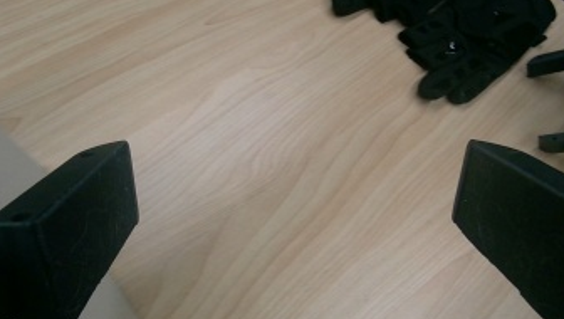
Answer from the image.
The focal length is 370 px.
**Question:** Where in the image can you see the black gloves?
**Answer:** (x=455, y=20)

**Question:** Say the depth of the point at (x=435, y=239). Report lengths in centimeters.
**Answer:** 28.8 centimeters

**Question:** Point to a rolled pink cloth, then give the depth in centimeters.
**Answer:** Not in this picture

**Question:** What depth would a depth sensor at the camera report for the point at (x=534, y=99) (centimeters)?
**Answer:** 37.1 centimeters

